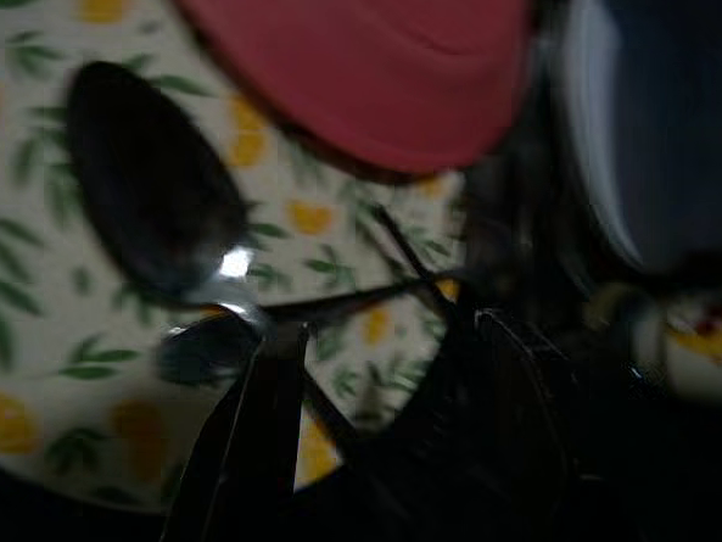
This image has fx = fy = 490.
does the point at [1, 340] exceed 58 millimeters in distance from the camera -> yes
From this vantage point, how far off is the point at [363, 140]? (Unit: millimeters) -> 196 millimeters
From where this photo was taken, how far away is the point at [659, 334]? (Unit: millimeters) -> 325 millimeters
